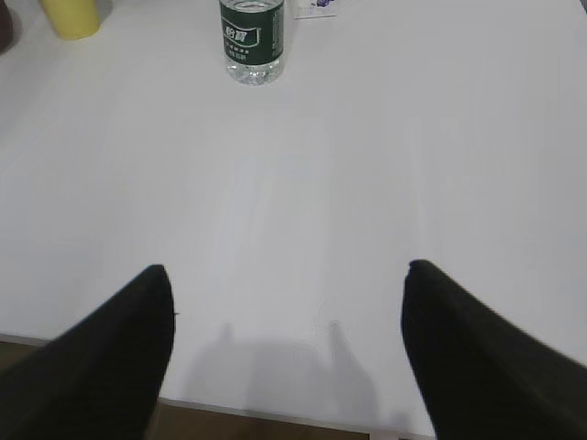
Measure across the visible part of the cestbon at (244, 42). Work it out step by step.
Real span: about 5.4 cm
Endpoints: (223, 42), (282, 42)
Span in pixels = 282 - 223 = 59 px
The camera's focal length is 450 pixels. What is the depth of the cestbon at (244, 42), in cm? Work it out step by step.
Distance from the camera = focal length * real span / span in pixels = 450 * 5.4 / 59 = 41.2 cm
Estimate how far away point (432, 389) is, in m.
0.102
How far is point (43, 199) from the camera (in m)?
0.343
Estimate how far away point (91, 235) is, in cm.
32.5
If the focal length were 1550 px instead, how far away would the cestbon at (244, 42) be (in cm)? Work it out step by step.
Distance from the camera = focal length * real span / span in pixels = 1550 * 5.4 / 59 = 141.9 cm
